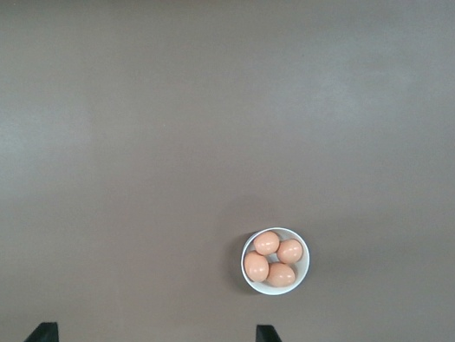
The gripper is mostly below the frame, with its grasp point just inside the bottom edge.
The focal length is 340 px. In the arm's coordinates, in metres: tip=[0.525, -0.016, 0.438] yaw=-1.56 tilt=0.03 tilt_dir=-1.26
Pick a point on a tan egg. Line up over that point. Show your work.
Tan egg: at (265, 243)
Going straight down, the gripper lands at: (167, 216)
Error right in the image ≈ 0.167 m
Error up in the image ≈ -0.042 m
Image right, in the arm's axes = (cos(yaw), sin(yaw)) = (cos(-1.56), sin(-1.56)) = (0.011, -1.000)
Image up, in the arm's axes = (-sin(yaw), cos(yaw)) = (1.000, 0.011)
Move = error right × image right + error up × image up = 0.167 × (0.011, -1.000) + (-0.042) × (1.000, 0.011) = (-0.040, -0.167) m
New position = tip + move = (0.525, -0.016) + (-0.040, -0.167) = (0.485, -0.183) m
Length of the move = √((-0.040)² + (-0.167)²) = 0.172 m
Already lined up (within 0.02 m)? 0.172 ≥ 0.02, so no
